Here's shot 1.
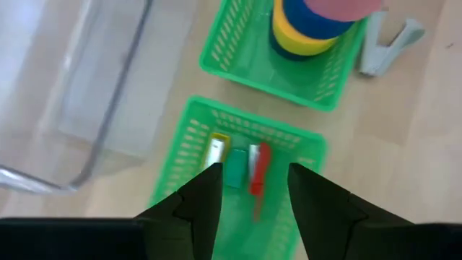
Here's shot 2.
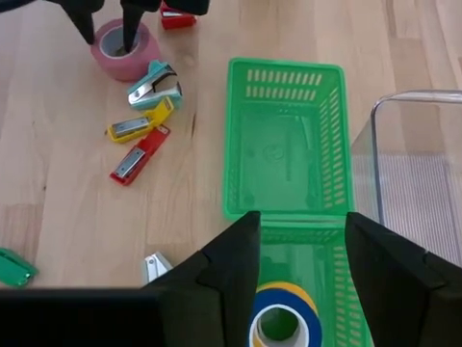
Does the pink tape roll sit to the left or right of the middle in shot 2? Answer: left
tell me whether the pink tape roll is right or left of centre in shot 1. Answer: right
